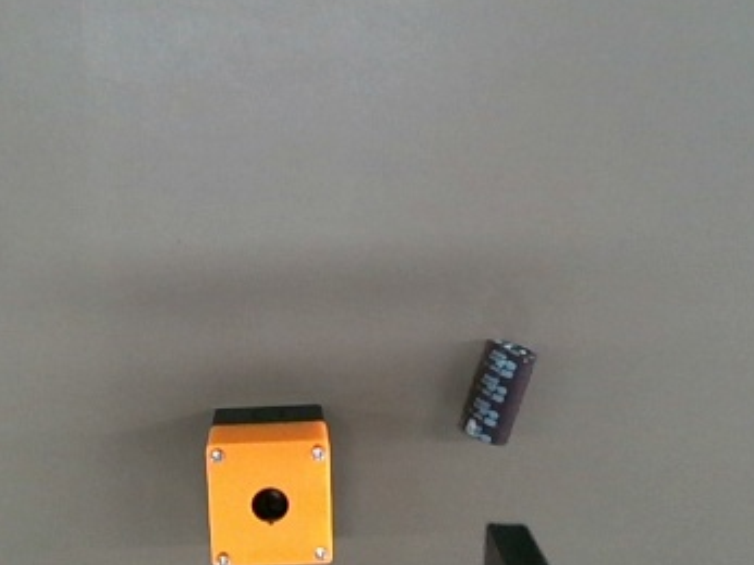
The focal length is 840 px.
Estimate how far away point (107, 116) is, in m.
0.52
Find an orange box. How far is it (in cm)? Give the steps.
Pixel: (268, 457)
Edges: (209, 488), (331, 486)
Span in pixels = sqrt((331 - 209)**2 + (488 - 486)**2) = 122 px
Real span ~ 7.1 cm
Depth = focal length * real span / span in pixels = 840 * 7.1 / 122 = 48.9 cm
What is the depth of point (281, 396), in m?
0.55
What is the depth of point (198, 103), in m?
0.52
